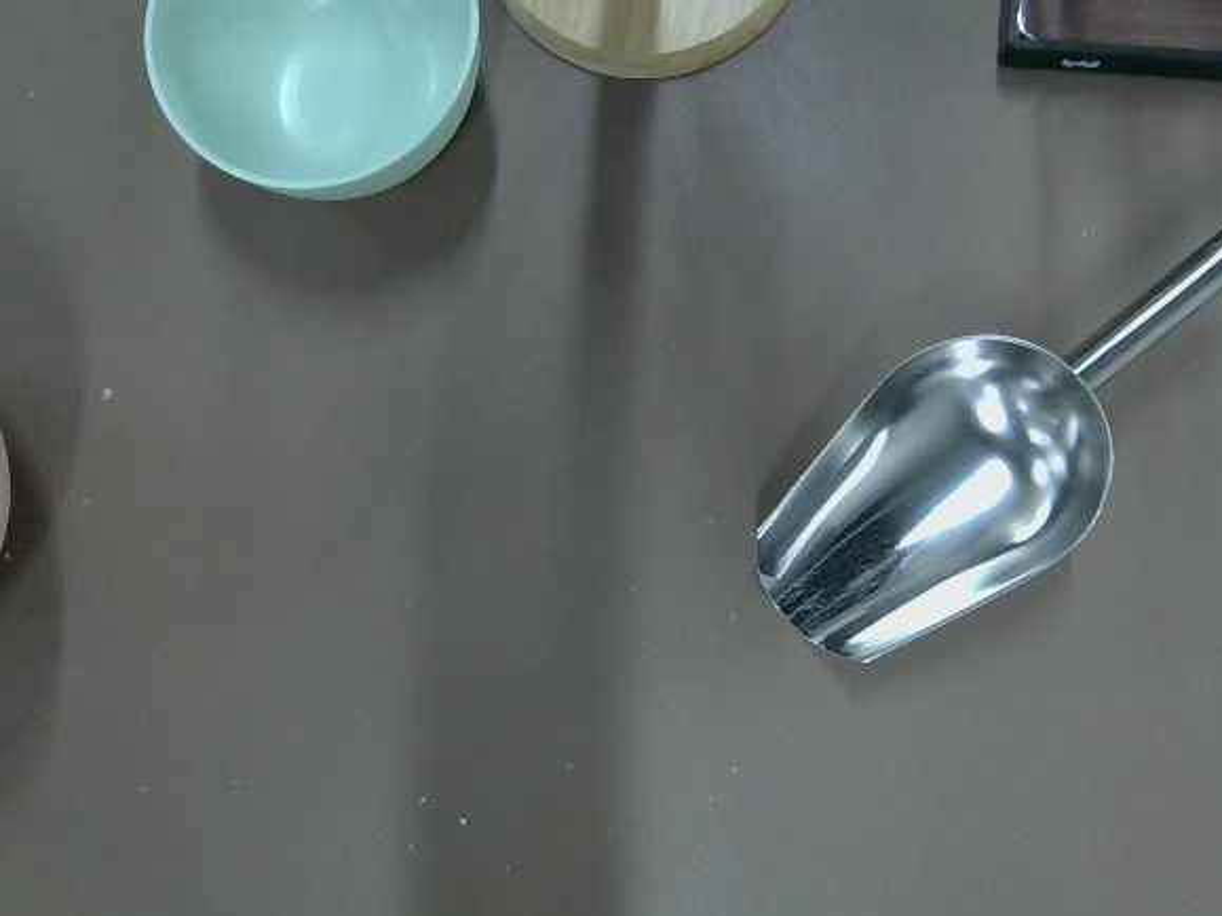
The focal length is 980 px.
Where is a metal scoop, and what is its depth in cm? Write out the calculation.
Location: (940, 494)
Endpoints: (984, 334), (1093, 524)
Size in the image = sqrt((1093 - 984)**2 + (524 - 334)**2) = 219 px
Physical size ~ 8.4 cm
Distance = focal length * physical size / size in the image = 980 * 8.4 / 219 = 37.6 cm
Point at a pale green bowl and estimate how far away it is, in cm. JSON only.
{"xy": [313, 83], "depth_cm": 43.2}
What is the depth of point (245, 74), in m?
0.42
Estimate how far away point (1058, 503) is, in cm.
38.1
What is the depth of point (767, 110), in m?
0.43
